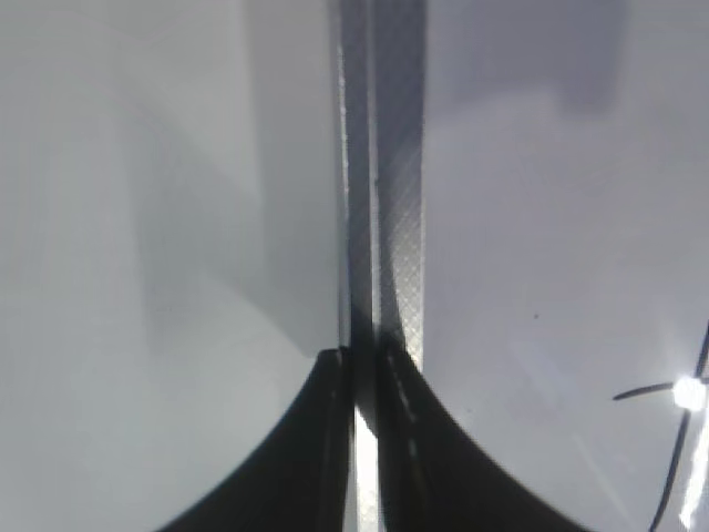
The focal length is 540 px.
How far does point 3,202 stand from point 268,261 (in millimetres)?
61

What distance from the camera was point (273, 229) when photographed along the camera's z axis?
0.138 metres

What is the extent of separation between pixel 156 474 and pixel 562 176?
5.49 inches

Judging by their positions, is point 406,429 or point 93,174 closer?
point 406,429

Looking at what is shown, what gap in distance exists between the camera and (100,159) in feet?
0.412

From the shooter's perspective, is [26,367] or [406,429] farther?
[26,367]

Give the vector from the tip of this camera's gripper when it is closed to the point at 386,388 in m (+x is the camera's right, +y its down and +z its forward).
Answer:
(0.003, -0.006, -0.021)

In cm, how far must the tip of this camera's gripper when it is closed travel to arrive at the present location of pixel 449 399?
4.6

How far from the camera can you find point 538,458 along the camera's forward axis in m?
0.170

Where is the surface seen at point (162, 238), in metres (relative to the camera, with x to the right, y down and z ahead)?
(-0.047, -0.002, 0.135)

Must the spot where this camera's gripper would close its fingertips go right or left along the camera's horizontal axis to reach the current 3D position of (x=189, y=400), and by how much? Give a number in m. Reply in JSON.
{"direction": "left", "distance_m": 0.048}

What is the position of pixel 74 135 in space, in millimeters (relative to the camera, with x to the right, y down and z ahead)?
(-62, -25, 123)

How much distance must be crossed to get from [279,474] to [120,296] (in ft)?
0.276

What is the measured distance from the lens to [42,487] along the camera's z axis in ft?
0.502

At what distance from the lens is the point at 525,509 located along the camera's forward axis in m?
0.065

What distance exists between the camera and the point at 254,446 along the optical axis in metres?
0.160

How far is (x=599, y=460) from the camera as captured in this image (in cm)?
17.4

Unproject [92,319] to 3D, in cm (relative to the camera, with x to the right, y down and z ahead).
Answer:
(-6.6, 1.8, 13.9)

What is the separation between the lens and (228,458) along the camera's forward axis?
16.0 cm

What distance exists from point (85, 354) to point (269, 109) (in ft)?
0.260

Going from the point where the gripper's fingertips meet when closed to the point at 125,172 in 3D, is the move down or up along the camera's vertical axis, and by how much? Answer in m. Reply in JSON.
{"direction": "up", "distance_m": 0.049}

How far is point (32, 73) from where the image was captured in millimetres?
117

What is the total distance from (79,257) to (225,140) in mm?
46

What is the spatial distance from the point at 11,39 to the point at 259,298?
0.260 ft

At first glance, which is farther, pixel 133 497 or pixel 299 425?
pixel 133 497
